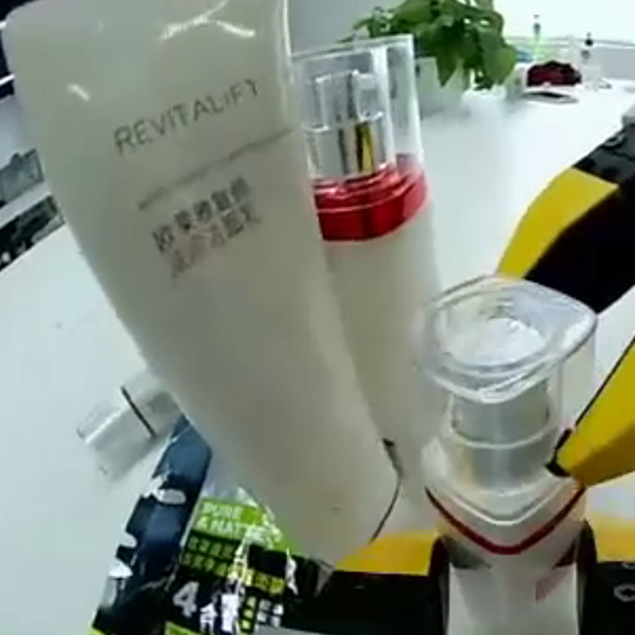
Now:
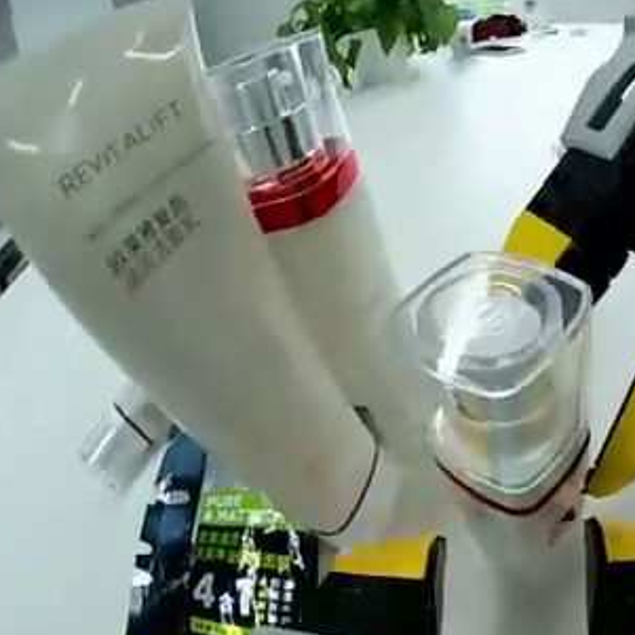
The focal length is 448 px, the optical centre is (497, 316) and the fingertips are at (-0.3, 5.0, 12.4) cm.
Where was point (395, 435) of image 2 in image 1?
[410, 470]
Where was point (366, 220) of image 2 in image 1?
[425, 251]
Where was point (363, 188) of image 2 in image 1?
[427, 216]
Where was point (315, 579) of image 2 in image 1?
[311, 598]
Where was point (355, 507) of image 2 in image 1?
[371, 539]
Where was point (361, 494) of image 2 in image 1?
[378, 527]
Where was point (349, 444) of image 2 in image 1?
[374, 477]
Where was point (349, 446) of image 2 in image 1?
[374, 479]
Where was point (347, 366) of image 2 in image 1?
[383, 399]
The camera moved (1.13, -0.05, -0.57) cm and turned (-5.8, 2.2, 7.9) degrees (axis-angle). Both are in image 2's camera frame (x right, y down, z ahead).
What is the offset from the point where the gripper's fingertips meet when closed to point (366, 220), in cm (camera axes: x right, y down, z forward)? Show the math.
In image 1: (425, 251)
Lens distortion: too large to triangulate
Depth ~ 13.1 cm
Right of the camera ~ -4.0 cm
Down from the camera ~ -3.0 cm
From the fingertips = (right, down, depth) - fingertips = (-4.0, -3.0, 13.1) - (-0.3, 5.0, 12.4) = (-3.7, -8.0, 0.7) cm
Would the fingertips close on that exact spot? no
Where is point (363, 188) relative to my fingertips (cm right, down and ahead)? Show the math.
In image 1: (427, 216)
Lens distortion: too large to triangulate
Depth ~ 13.0 cm
Right of the camera ~ -4.1 cm
Down from the camera ~ -4.0 cm
From the fingertips = (right, down, depth) - fingertips = (-4.1, -4.0, 13.0) - (-0.3, 5.0, 12.4) = (-3.8, -9.0, 0.6) cm
Would the fingertips close on that exact spot? no
